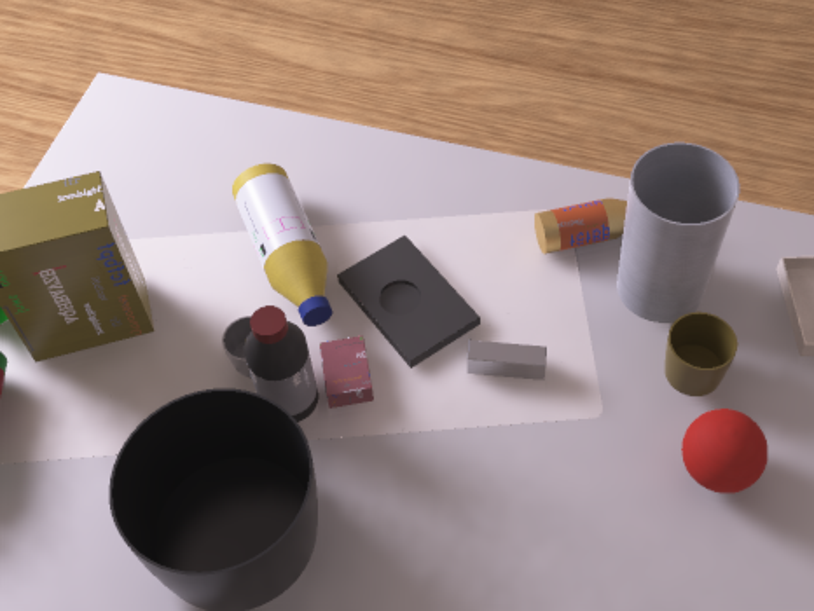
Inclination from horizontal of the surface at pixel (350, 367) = 0 deg
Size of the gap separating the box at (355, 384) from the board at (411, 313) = 22mm
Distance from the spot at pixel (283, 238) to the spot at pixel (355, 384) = 164mm
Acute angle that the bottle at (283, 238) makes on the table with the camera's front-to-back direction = 18 deg
